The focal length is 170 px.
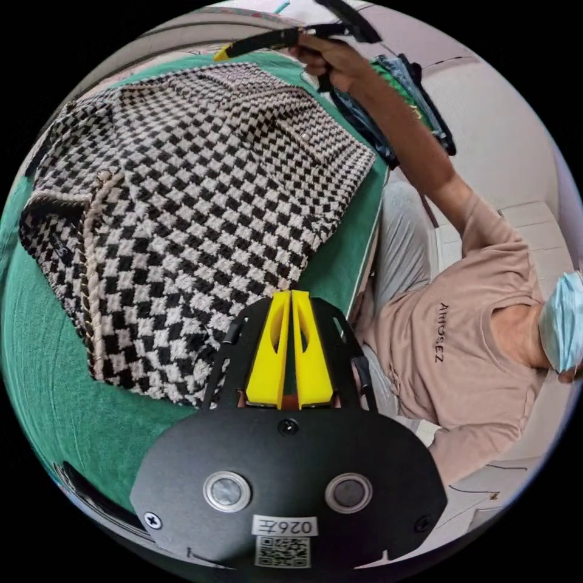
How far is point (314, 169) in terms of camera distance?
269 millimetres

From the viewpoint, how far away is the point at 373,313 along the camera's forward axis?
627mm

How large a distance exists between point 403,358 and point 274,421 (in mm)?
471

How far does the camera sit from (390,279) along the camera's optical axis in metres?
0.533

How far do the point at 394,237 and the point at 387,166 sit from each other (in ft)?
1.257

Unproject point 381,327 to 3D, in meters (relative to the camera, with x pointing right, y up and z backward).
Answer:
(0.278, -0.099, -0.497)

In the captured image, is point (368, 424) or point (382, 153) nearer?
point (368, 424)

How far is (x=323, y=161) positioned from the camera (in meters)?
0.282

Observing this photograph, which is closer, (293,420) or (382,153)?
(293,420)

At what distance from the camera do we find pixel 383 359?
45.1 cm

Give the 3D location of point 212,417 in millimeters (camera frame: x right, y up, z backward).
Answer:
(-28, -42, -46)

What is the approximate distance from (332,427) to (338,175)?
1.312 feet

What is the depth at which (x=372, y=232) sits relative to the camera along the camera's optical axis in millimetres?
392

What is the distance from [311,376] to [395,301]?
1.815ft

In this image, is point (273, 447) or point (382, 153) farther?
point (382, 153)

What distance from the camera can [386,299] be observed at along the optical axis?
22.18 inches

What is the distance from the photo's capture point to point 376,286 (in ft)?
1.950

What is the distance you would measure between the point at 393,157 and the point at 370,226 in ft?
1.552

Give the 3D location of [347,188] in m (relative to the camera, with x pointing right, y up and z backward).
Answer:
(0.109, 0.218, -0.297)

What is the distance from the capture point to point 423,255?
481mm
